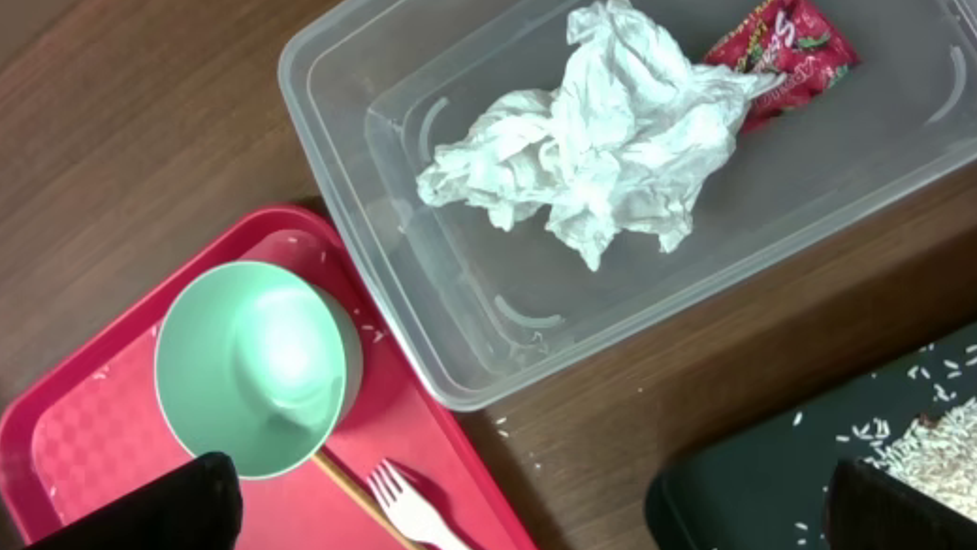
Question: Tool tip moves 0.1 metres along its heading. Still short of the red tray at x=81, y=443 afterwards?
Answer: yes

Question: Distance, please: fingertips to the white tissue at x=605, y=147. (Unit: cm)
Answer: about 23.2 centimetres

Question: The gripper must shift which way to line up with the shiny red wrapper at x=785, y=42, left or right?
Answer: right

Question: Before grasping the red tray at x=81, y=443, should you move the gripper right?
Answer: no

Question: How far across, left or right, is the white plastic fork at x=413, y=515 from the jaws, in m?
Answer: left: 0.070 metres

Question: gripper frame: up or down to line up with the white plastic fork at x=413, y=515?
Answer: down

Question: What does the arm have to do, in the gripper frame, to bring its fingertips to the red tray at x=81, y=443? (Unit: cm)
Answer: left: 30.4 centimetres, down: 21.1 centimetres, forward: 24.6 centimetres

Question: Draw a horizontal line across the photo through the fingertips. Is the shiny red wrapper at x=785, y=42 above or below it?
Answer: above

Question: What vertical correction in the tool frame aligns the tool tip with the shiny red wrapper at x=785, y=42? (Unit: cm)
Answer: up: 4.4 centimetres

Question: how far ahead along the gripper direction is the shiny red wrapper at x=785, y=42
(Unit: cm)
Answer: about 25.4 centimetres

